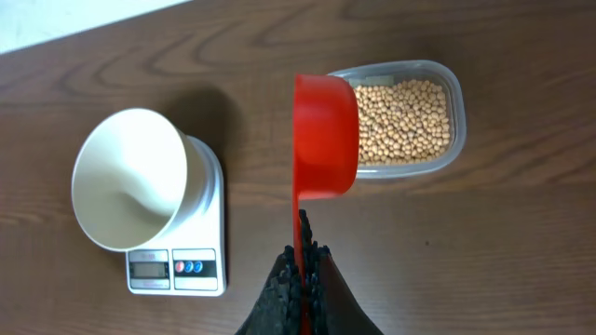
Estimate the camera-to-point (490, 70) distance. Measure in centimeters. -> 36.0 centimeters
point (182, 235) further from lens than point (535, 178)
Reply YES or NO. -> YES
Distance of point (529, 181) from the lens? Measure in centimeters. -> 32.9 centimeters
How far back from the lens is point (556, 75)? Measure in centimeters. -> 34.0 centimeters
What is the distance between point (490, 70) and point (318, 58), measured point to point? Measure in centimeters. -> 21.5 centimeters
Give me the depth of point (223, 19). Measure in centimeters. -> 47.8 centimeters
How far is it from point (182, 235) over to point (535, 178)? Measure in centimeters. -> 43.1 centimeters
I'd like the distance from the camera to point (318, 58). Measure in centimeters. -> 42.2 centimeters
